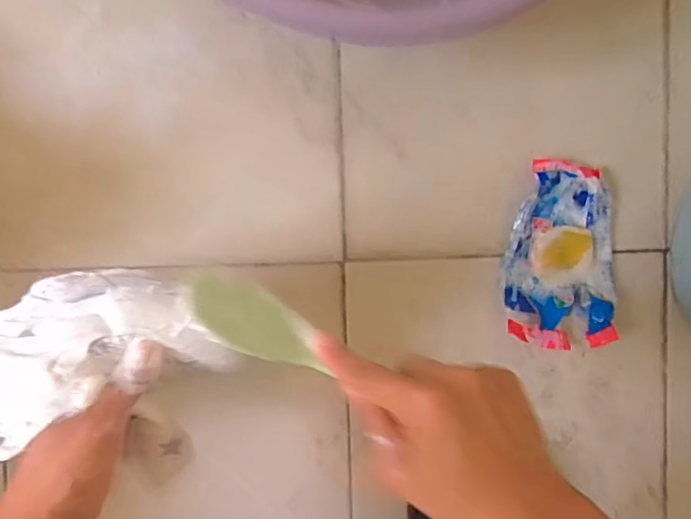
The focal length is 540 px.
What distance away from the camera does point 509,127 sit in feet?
1.59

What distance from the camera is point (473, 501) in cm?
24.9

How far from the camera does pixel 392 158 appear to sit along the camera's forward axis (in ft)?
1.58

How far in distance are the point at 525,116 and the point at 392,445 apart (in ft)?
1.12

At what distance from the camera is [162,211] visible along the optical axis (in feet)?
1.52

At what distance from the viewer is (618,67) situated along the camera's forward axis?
492mm

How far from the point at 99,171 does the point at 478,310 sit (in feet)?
1.16

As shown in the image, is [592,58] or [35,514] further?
[592,58]

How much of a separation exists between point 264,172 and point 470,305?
21.8 cm

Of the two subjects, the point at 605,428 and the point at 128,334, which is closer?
the point at 128,334

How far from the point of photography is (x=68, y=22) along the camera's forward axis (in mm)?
456

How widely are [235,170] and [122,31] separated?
0.15 m

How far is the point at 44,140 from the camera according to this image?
46.1 cm

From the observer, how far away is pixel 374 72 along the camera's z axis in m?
0.48

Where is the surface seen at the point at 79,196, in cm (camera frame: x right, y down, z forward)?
(-23.0, -5.5, 46.4)

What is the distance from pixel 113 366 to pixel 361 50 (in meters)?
0.33

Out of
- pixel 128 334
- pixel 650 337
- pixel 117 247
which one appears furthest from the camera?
pixel 650 337

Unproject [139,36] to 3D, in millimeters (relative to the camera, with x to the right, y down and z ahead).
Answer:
(-176, -190, 461)

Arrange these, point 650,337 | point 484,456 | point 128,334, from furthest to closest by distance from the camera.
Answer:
point 650,337, point 128,334, point 484,456

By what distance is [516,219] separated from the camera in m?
0.48

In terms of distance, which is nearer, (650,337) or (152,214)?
(152,214)

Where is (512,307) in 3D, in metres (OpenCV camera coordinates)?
(0.151, 0.043, 0.485)

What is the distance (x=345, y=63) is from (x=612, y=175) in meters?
0.27
